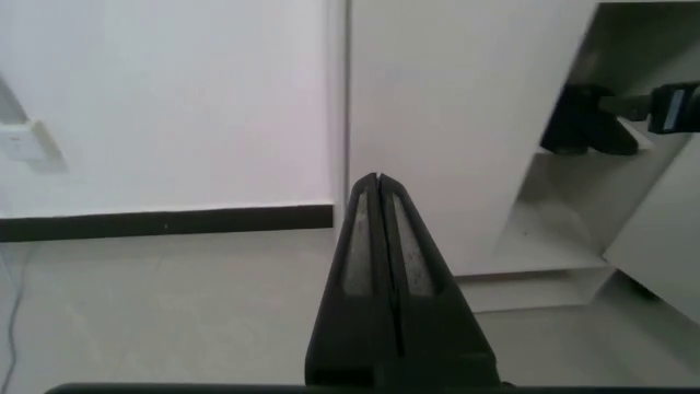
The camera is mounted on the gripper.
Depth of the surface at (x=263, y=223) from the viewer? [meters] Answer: 0.684 m.
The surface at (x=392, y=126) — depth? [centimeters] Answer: 35.0 cm.
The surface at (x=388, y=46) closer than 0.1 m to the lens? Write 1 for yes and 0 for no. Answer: 0
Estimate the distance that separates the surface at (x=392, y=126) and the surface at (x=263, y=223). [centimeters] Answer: 41.0 cm.
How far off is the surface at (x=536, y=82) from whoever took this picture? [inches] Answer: 13.2 in.
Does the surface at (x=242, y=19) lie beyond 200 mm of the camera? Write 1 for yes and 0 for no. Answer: 1
